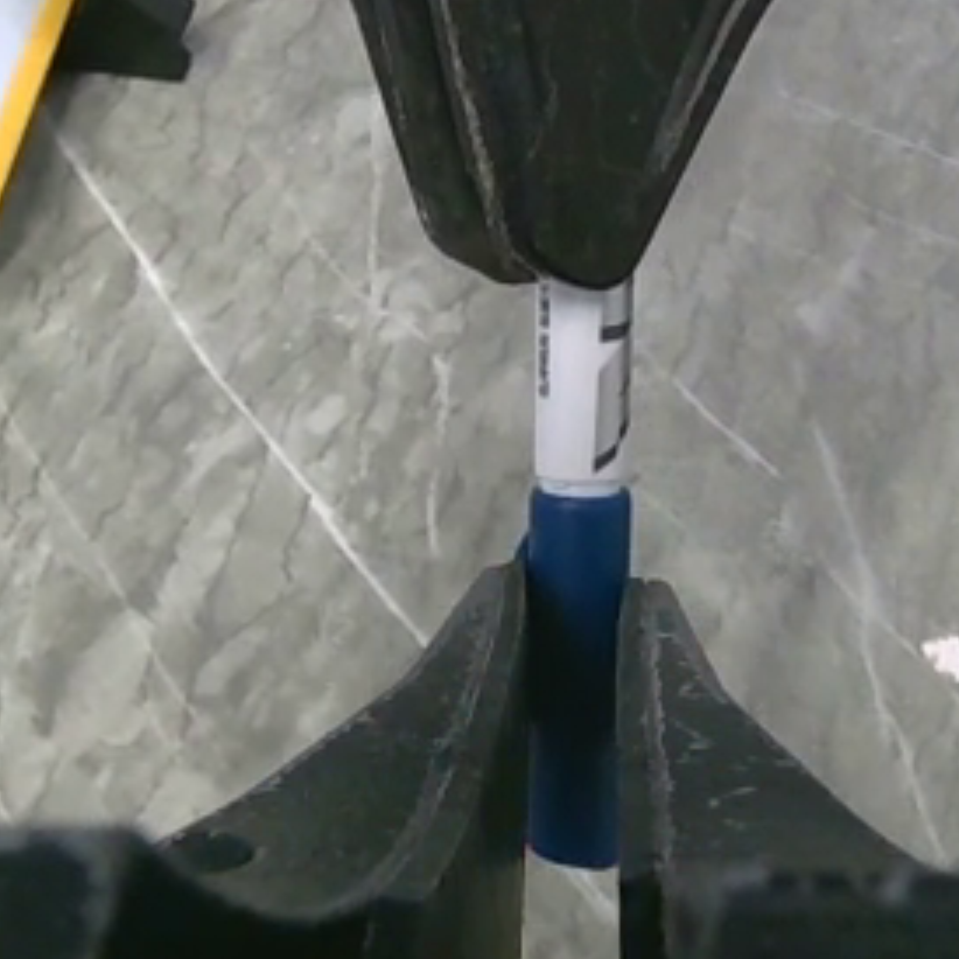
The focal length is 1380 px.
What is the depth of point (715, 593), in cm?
26.9
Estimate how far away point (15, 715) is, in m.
0.249
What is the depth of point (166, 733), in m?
0.250
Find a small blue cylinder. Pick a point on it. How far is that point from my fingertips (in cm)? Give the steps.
Where the fingertips would meet: at (588, 609), depth ≈ 14.9 cm
Small blue cylinder: at (582, 533), depth ≈ 14.1 cm
Ahead = object depth - fingertip depth = 14.1 - 14.9 = -0.8 cm
Right of the fingertips ≈ 0.0 cm
Down from the fingertips ≈ -0.9 cm
Total distance = √(ahead² + right² + down²) = √((-0.8)² + 0.0² + (-0.9)²) = 1.2 cm
